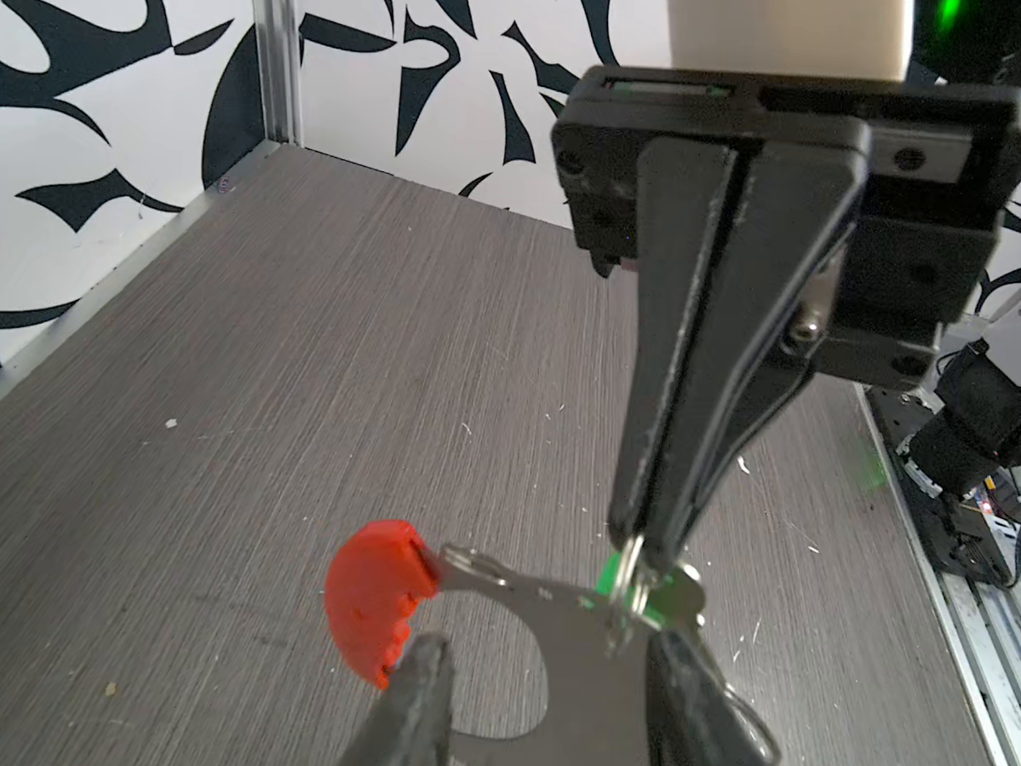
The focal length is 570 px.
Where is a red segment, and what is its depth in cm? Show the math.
Position in the image: (377, 602)
Edge pixels: (328, 570), (412, 615)
Span in pixels = √((412 - 328)² + (615 - 570)²) = 95 px
True span ≈ 2.1 cm
Distance = focal length × true span / span in pixels = 570 × 2.1 / 95 = 12.6 cm
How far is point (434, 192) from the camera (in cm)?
70.8
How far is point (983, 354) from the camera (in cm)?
47.2
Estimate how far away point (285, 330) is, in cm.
49.6
